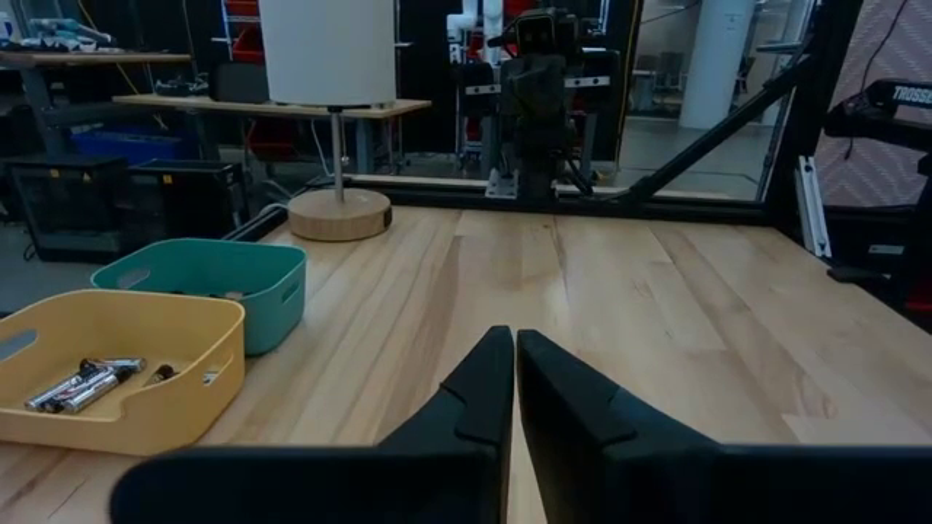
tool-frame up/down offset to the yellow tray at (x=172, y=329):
Down by 11.0 cm
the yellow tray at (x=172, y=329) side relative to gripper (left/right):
Left
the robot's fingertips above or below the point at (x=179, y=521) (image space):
Above
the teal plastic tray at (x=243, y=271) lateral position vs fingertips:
Left by 22.6 cm
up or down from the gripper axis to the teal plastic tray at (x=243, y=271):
Down
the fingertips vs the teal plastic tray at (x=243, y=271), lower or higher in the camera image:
Lower
